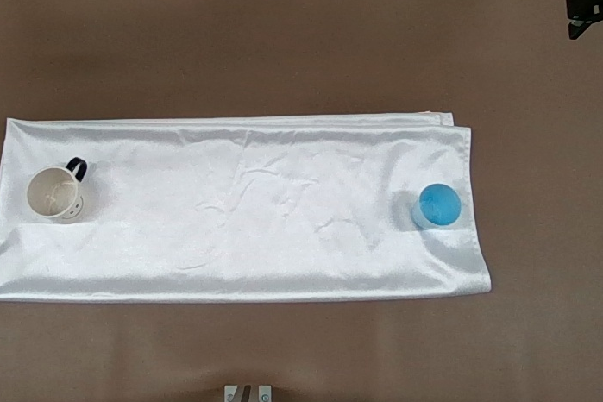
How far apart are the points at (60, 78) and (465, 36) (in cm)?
84.3
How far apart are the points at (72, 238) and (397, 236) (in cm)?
59.7
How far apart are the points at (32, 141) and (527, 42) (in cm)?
102.1
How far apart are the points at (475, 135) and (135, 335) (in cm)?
72.9
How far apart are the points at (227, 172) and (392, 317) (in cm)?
39.2
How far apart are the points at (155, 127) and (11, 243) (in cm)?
33.9
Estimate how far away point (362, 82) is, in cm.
114.7
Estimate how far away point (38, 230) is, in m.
1.058
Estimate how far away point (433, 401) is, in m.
0.947
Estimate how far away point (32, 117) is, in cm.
112.5
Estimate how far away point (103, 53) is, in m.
1.189
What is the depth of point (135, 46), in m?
1.194
